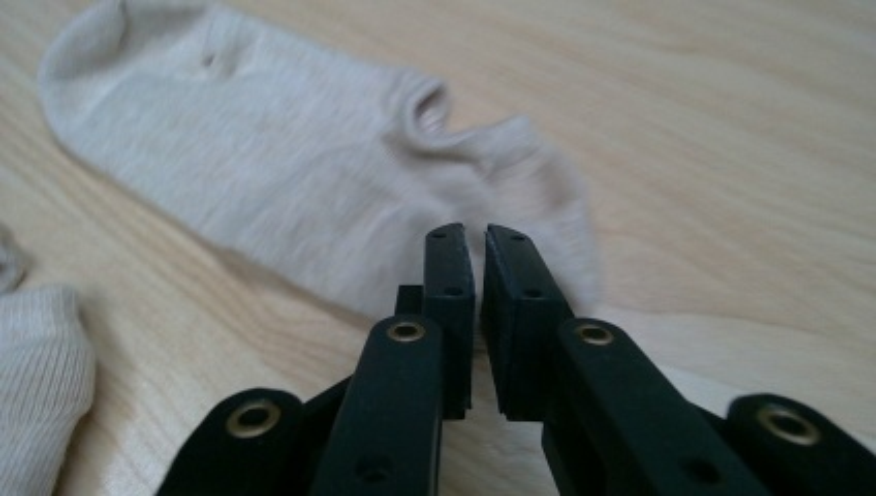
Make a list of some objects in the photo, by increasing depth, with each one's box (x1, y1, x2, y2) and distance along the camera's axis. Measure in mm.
1. white sock: [0, 236, 95, 496]; 96 mm
2. white sock: [39, 0, 597, 318]; 132 mm

